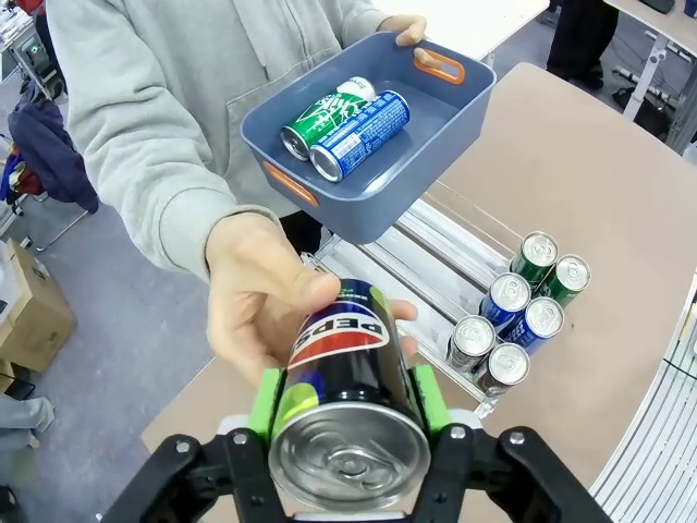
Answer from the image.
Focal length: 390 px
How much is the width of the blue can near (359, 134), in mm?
49 millimeters

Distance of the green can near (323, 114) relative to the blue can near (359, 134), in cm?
5.6 centimeters

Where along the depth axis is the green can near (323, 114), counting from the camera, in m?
0.450 meters

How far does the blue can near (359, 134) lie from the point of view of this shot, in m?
0.434 meters

